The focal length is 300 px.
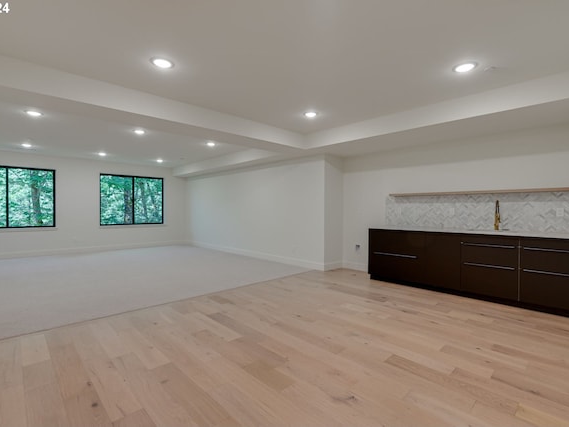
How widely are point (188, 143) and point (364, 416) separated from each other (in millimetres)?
5679

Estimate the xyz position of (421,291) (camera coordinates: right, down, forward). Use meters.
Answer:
(2.00, 1.14, 4.44)

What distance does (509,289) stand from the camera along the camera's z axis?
375 centimetres

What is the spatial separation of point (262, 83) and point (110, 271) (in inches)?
183

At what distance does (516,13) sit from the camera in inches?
84.1

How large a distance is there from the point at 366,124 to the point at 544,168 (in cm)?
237

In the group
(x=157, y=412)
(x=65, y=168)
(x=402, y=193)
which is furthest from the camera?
(x=65, y=168)

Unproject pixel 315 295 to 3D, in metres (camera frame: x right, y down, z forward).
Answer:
(0.43, 1.14, 4.22)

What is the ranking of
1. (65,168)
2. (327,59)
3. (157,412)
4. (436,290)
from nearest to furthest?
(157,412) → (327,59) → (436,290) → (65,168)

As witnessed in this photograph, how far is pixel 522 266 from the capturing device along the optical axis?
3648mm

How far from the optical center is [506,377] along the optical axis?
2.19 metres

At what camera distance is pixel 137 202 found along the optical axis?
9.38 metres

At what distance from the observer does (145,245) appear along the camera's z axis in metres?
9.42

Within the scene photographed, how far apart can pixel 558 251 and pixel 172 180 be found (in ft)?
31.3

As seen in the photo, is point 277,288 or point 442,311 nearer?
point 442,311

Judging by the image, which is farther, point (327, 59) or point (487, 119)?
point (487, 119)

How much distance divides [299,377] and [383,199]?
415 cm

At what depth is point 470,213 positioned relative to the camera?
4.62m

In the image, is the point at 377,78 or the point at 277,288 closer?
the point at 377,78

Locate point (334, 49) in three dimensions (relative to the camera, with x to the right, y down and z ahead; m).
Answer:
(0.43, -1.42, 2.62)

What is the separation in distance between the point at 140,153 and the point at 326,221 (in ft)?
15.8

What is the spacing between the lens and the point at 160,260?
7.00m

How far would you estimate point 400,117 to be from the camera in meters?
4.18
